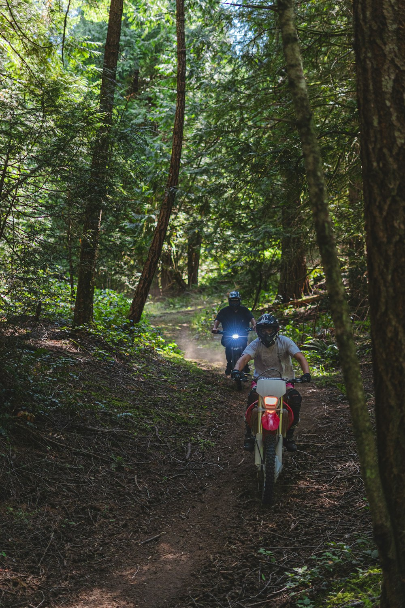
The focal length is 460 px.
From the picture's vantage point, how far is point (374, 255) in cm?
272

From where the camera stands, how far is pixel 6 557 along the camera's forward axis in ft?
12.3

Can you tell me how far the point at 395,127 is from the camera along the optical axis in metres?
2.71

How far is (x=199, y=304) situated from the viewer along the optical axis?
1033 inches

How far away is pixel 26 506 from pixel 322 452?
393cm

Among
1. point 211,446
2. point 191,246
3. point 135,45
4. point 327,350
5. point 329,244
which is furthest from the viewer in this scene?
point 135,45

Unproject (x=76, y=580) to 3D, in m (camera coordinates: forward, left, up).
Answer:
(3.88, 1.07, -2.35)

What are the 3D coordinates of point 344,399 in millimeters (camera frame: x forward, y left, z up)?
(8992, -2804, -1876)

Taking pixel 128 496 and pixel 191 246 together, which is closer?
pixel 128 496

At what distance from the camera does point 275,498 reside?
526cm

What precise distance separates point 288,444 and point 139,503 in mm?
2055

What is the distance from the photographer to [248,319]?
11.0m

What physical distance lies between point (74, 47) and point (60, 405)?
7318mm

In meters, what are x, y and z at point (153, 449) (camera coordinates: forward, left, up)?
(6.61, 0.71, -2.11)

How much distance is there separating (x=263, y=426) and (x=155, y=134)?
64.6 feet

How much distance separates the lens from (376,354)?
2691 millimetres

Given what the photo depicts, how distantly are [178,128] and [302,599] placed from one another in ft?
38.7

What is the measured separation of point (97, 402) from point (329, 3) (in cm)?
764

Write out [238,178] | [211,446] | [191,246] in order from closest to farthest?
[211,446], [238,178], [191,246]

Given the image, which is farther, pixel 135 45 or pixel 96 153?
pixel 135 45

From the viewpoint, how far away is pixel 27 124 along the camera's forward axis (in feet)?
19.3

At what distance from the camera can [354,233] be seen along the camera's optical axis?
957 centimetres

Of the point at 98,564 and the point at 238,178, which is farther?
the point at 238,178
